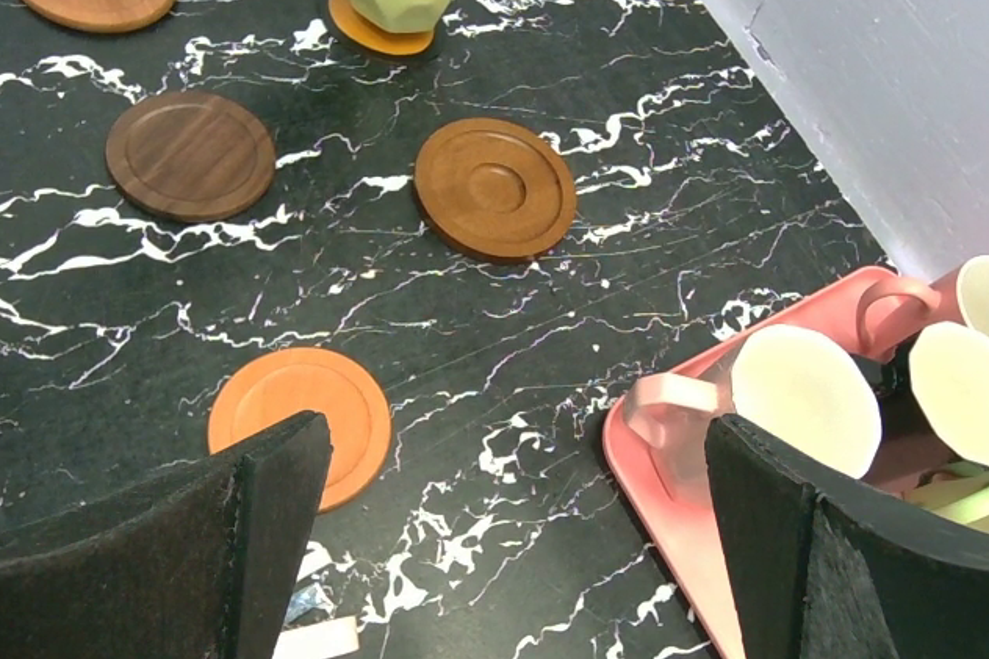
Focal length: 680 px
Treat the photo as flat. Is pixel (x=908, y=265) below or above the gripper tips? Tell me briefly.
Pixel (x=908, y=265) appears above the gripper tips in the photo.
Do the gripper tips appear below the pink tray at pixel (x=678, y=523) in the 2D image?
No.
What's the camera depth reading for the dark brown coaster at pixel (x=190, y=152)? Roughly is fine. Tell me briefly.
I'd estimate 39 centimetres.
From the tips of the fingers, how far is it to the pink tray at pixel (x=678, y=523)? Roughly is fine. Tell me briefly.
Estimated at 28 centimetres.
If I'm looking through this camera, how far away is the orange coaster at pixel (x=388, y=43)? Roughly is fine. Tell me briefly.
48 centimetres from the camera.
